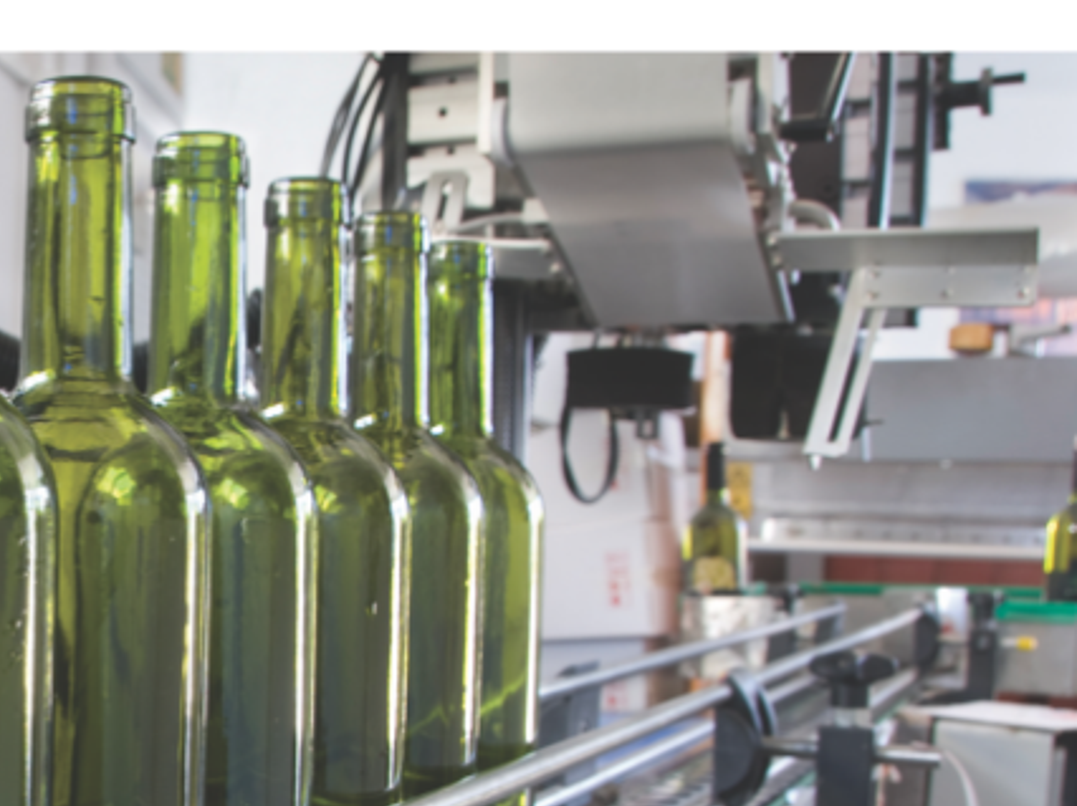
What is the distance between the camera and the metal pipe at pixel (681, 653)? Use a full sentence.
The metal pipe at pixel (681, 653) appears at a camera distance of 130.1 cm.
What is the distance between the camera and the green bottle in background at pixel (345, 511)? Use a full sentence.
The green bottle in background at pixel (345, 511) appears at a camera distance of 67.5 cm.
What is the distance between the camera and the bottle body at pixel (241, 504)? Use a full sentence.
The bottle body at pixel (241, 504) appears at a camera distance of 62.5 cm.
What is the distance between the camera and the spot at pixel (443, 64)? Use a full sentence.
The spot at pixel (443, 64) appears at a camera distance of 162.0 cm.
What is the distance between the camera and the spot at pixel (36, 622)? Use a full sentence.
The spot at pixel (36, 622) appears at a camera distance of 53.5 cm.
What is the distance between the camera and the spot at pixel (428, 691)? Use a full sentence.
The spot at pixel (428, 691) appears at a camera distance of 71.8 cm.
